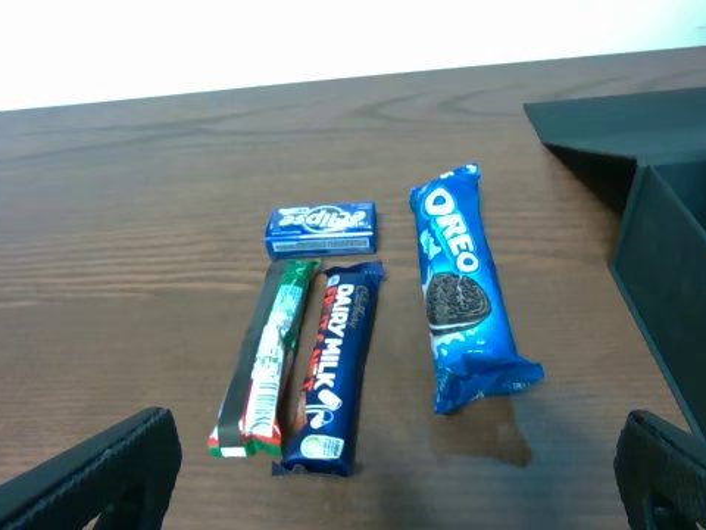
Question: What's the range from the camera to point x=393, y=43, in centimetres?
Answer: about 57.0 centimetres

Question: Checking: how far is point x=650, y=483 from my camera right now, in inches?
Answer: about 3.1 inches

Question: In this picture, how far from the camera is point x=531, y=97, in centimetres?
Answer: about 48.5 centimetres

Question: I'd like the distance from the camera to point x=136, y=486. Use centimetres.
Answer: about 8.5 centimetres

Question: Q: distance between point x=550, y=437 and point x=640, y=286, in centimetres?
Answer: about 10.6 centimetres

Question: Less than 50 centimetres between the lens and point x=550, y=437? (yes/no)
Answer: yes

